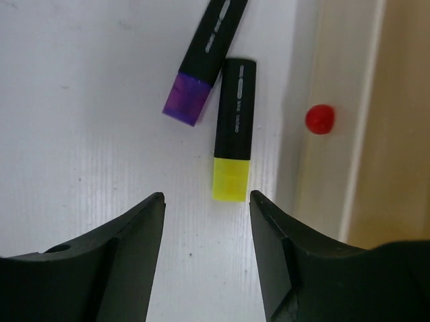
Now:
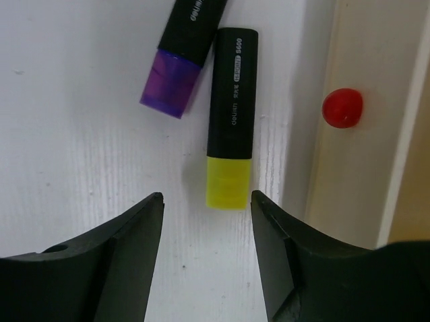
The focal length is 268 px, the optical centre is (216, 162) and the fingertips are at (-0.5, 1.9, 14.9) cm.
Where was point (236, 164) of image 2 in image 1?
[238, 163]
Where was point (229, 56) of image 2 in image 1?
[233, 79]
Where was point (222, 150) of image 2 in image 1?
[226, 152]
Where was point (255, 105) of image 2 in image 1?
[253, 117]
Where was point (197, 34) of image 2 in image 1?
[210, 61]
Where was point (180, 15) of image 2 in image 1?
[197, 47]
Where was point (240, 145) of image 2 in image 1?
[241, 148]
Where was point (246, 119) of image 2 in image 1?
[246, 127]
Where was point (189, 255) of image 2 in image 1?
[195, 244]
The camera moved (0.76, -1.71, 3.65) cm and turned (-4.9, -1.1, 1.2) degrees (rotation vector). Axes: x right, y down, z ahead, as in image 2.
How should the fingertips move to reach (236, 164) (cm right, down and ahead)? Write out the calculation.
Match in image 1: (238, 163)
Lens distortion: small
Without the rotation = (238, 163) rotated by (4.9, 1.1, -1.2) degrees = (243, 139)
Disparity in y = 139 - 164 = -25 px
Pixels from centre = 139 - 162 = -23 px
Depth = (focal length * move down - pixels from centre * move ahead) / disparity = (268 * (-1.71) - (-23) * 3.65) / (-25) = (-458.28 - (-83.95)) / (-25) = -374.33 / (-25) = 15.0 cm
Right of the camera = (x - centre x) * depth / focal length = (236 - 216) * 15.0 / 268 = 1.1 cm
Down from the camera = (y - centre y) * depth / focal length = (164 - 162) * 15.0 / 268 = 0.1 cm
From the fingertips = (right, down, depth) - fingertips = (1.1, 0.1, 15.0) - (-0.5, 1.9, 14.9) = (1.6, -1.8, 0.1) cm
Between the fingers? maybe
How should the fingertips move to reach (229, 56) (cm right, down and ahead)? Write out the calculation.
Match in image 1: (233, 79)
Lens distortion: small
Without the rotation = (233, 79) rotated by (4.9, 1.1, -1.2) degrees = (237, 53)
Disparity in x = 237 - 229 = 8 px, too small to triangulate
Depth by eye: about 14.7 cm
Right of the camera = (x - centre x) * depth / focal length = (229 - 216) * 14.7 / 268 = 0.7 cm
Down from the camera = (y - centre y) * depth / focal length = (56 - 162) * 14.7 / 268 = -5.8 cm
From the fingertips = (right, down, depth) - fingertips = (0.7, -5.8, 14.7) - (-0.5, 1.9, 14.9) = (1.2, -7.7, -0.2) cm
Between the fingers? no
